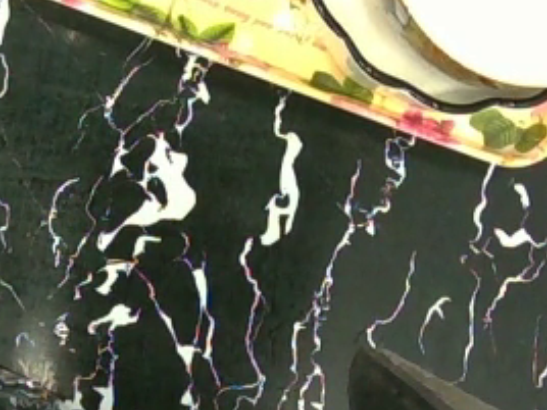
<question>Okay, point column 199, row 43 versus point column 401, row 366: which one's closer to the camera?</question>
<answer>point column 401, row 366</answer>
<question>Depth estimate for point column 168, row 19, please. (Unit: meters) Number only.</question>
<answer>0.364</answer>
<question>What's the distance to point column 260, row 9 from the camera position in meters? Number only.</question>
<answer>0.373</answer>
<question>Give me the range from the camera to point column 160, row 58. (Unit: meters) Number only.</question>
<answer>0.366</answer>
